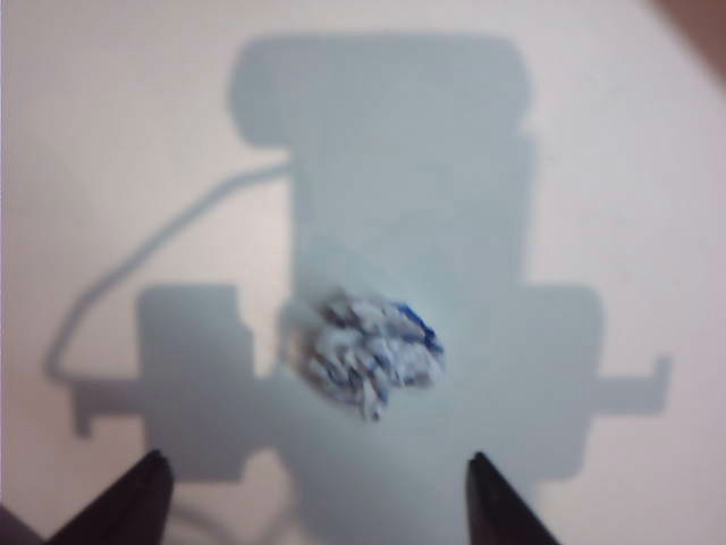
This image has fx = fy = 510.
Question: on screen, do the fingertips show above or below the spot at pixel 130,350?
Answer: Below.

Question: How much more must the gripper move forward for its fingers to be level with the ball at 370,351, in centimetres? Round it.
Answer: 5 centimeters.

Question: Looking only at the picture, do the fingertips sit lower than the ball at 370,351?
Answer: Yes.

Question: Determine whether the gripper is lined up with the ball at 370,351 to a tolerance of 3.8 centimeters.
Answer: Yes.

